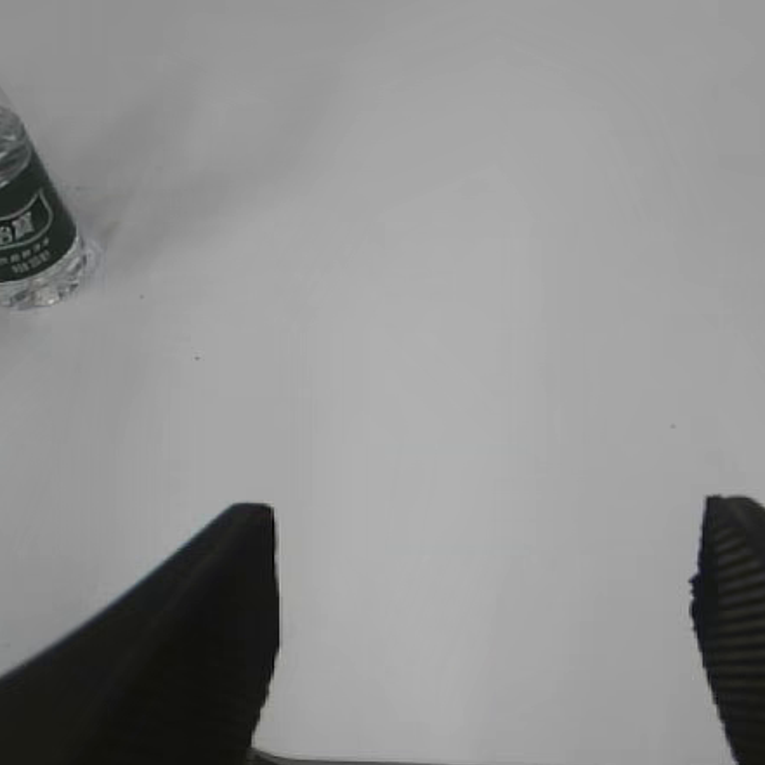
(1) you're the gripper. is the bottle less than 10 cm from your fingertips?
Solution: nope
